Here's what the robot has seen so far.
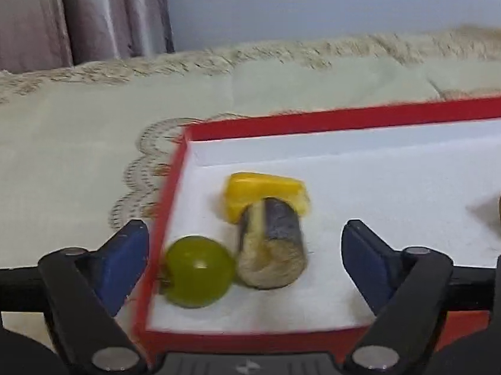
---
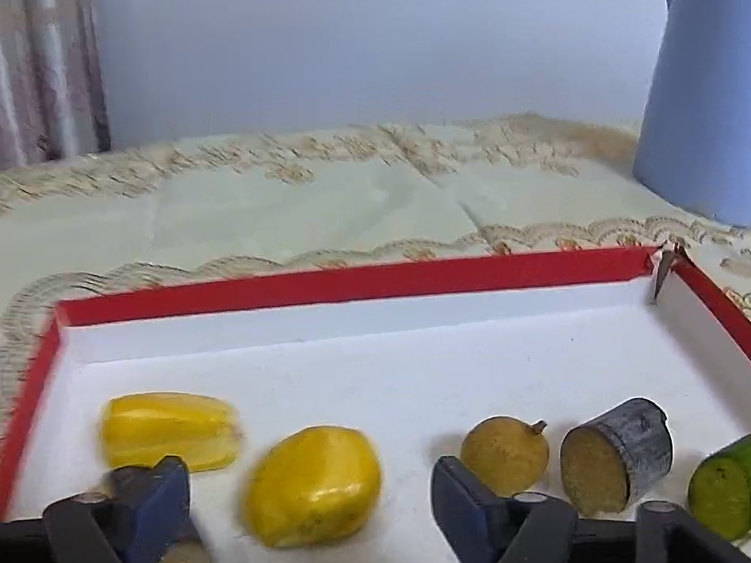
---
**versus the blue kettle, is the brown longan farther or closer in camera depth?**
Closer.

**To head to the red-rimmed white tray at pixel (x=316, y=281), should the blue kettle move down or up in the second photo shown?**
Down.

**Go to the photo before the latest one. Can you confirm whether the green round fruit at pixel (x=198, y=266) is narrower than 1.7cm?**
No.

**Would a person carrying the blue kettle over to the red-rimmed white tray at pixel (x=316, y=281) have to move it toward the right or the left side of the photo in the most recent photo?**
Left.

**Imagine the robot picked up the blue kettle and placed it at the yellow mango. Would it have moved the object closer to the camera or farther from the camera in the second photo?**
Closer.

